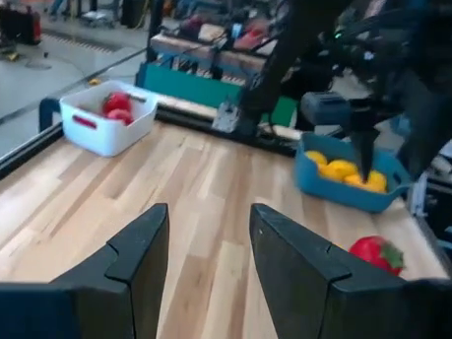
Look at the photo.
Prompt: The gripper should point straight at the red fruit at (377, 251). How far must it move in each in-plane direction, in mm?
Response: right 250 millimeters; down 201 millimeters

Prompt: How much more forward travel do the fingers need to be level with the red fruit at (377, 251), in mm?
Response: 265 millimeters

